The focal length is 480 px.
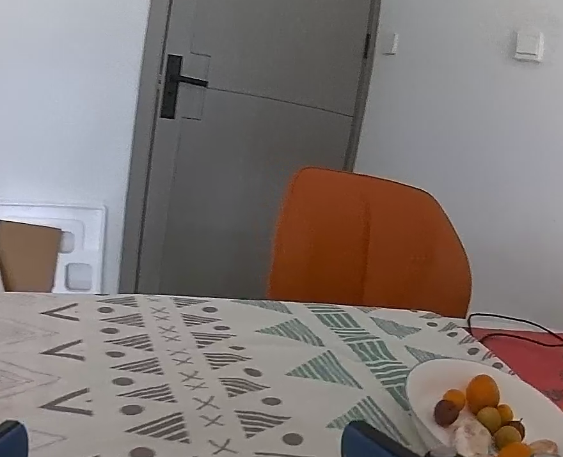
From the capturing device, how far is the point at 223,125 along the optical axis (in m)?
1.715

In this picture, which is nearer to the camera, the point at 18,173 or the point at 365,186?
the point at 365,186

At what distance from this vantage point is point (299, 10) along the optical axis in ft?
5.570

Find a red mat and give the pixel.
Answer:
(544, 365)

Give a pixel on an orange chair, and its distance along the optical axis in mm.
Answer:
[368, 247], 963 mm

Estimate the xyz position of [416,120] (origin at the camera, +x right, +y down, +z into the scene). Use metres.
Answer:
(0.475, -0.382, 1.585)

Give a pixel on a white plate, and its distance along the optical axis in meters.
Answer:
(429, 387), 0.437 meters

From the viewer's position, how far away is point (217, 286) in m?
1.852

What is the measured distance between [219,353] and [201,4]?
4.802ft

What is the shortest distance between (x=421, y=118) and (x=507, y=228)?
53.2 cm

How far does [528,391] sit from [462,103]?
1.110 meters

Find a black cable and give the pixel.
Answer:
[531, 325]

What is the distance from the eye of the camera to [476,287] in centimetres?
126.9

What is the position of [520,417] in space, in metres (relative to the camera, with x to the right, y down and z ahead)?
(0.264, 0.183, 0.434)

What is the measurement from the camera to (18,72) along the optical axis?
1.402 meters

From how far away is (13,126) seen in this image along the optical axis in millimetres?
1443

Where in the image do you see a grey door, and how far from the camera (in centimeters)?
(256, 96), 173.1 centimeters

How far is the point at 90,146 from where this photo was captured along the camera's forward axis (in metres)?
1.566

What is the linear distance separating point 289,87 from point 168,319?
1.418 metres

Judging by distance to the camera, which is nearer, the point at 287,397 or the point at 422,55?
the point at 287,397

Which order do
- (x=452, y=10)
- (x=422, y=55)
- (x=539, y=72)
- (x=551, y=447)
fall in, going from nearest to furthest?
(x=551, y=447), (x=539, y=72), (x=452, y=10), (x=422, y=55)

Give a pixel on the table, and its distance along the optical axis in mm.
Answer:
(128, 384), 376 mm

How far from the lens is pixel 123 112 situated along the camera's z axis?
5.180ft
